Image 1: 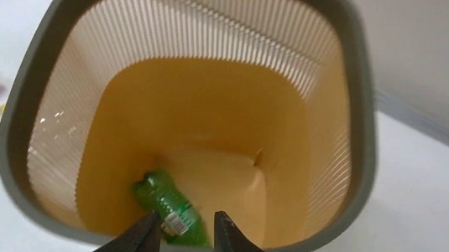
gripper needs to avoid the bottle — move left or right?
Right.
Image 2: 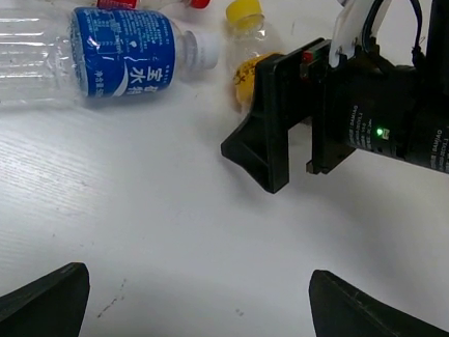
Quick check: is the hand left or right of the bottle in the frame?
Right.
